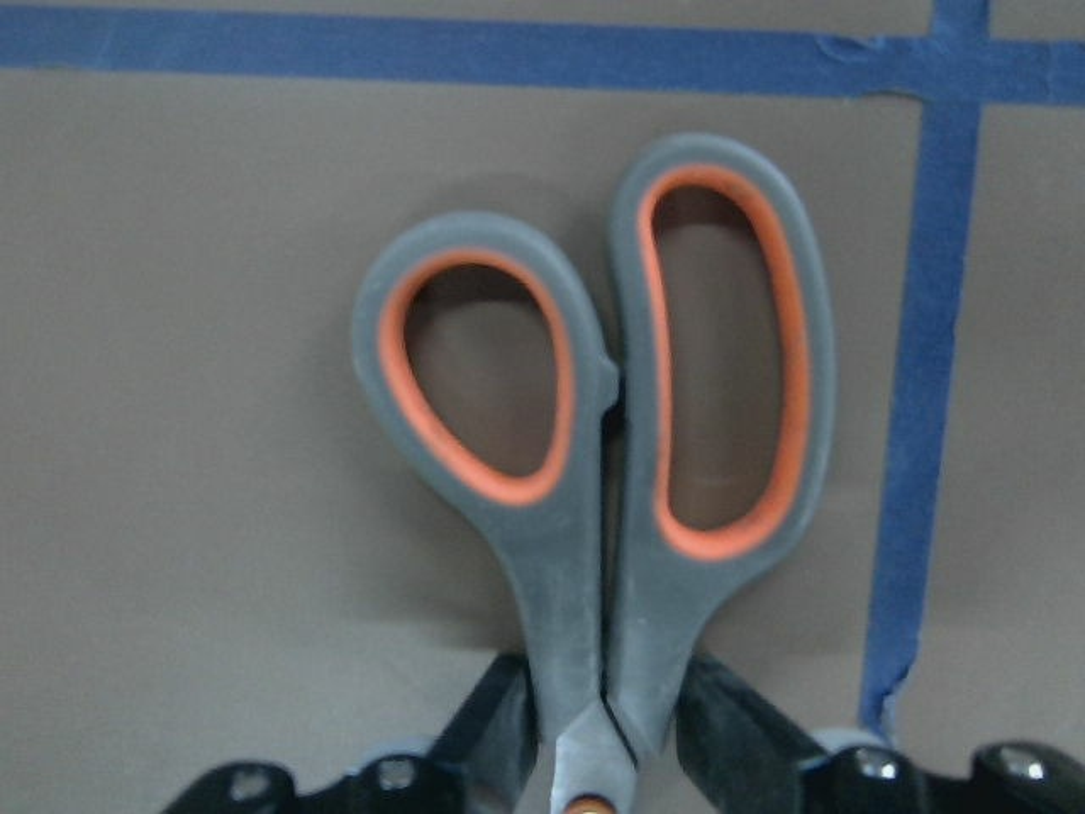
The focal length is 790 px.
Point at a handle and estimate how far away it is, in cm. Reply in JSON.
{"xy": [680, 568], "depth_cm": 13.4}
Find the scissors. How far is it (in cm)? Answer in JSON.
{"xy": [604, 721], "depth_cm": 13.9}
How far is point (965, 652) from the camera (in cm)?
14.5
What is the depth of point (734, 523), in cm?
14.0
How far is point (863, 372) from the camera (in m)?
0.137
